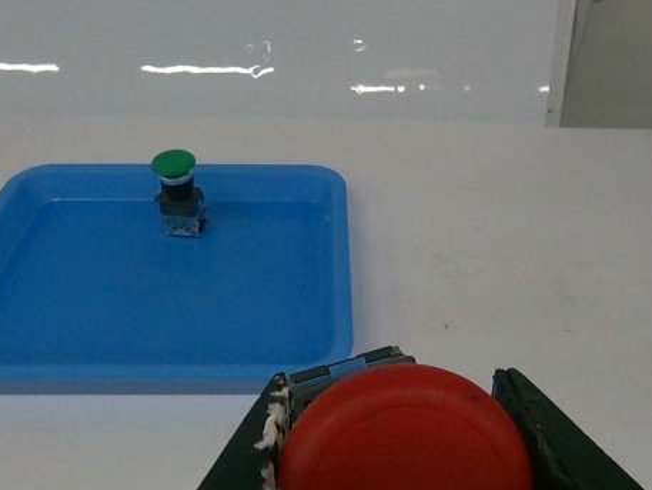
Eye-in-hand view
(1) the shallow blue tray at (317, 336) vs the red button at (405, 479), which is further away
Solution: the shallow blue tray
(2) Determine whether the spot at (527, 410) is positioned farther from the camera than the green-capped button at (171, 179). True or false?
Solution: false
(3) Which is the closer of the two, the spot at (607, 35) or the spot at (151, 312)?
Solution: the spot at (151, 312)
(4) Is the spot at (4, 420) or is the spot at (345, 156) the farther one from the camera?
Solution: the spot at (345, 156)
